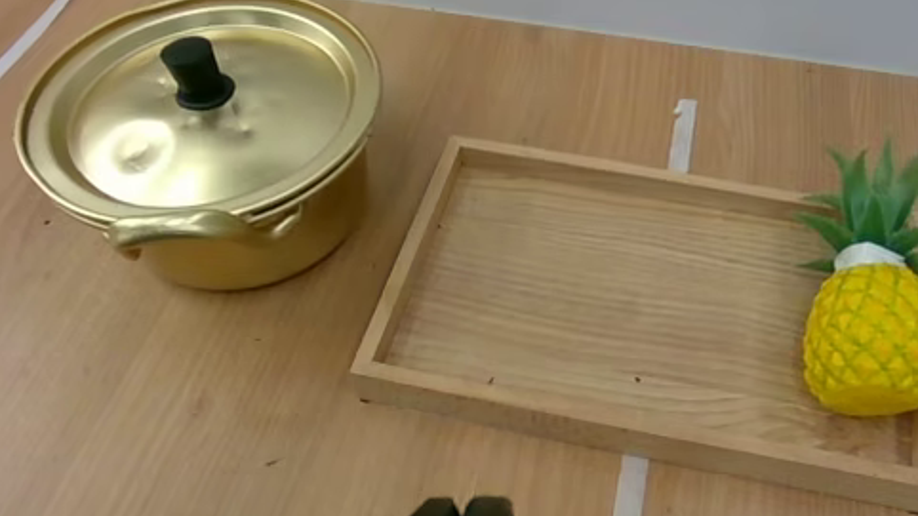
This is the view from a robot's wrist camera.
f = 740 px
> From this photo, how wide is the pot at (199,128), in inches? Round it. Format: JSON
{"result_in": 7}
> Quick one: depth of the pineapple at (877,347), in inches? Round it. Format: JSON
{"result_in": 12}
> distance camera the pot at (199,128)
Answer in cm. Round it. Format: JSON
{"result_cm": 34}
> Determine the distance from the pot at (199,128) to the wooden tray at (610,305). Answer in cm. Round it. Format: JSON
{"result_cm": 21}
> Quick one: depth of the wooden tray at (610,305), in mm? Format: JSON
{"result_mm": 371}
